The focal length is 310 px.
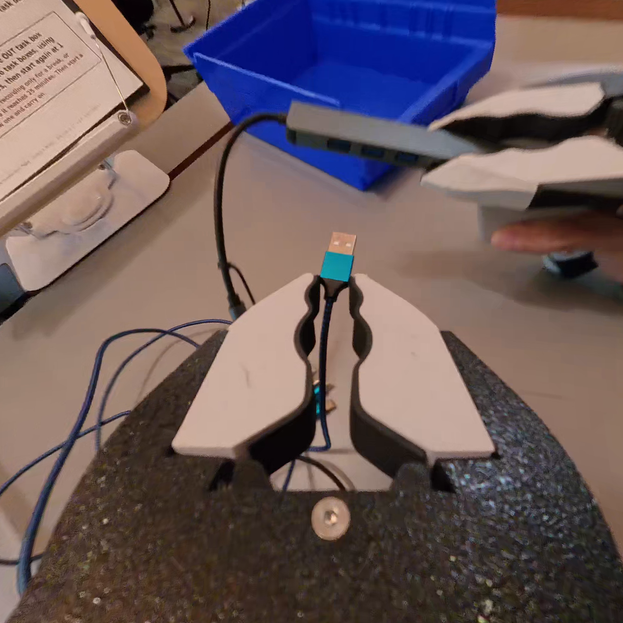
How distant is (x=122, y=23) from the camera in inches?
12.91

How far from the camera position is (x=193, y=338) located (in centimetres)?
30.9

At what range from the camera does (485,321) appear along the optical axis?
0.769ft

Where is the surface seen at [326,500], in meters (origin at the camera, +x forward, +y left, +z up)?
(0.052, -0.003, -0.031)

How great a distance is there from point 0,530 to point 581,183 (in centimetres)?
45.5

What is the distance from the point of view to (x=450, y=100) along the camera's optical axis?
0.312 metres

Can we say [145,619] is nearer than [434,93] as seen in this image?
Yes

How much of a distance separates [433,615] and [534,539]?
2.2cm

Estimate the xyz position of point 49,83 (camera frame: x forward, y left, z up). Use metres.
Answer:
(0.309, 0.247, 0.217)

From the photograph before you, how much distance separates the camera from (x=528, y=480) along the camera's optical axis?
56 mm

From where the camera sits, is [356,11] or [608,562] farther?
[356,11]

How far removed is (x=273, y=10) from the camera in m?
0.414

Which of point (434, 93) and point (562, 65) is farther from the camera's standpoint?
point (562, 65)

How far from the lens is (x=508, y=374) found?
0.701 ft

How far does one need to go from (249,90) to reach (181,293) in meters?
0.230

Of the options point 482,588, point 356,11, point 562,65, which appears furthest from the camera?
point 356,11

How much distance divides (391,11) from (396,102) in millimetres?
97

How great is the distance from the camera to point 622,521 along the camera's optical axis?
0.538 ft

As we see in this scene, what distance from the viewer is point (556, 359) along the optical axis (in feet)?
0.683

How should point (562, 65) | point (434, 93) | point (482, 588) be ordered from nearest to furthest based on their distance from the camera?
1. point (482, 588)
2. point (434, 93)
3. point (562, 65)

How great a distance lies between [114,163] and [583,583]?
633 millimetres

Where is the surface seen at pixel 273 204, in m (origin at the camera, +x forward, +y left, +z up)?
(0.365, 0.043, 0.126)

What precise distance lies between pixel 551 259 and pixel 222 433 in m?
0.260
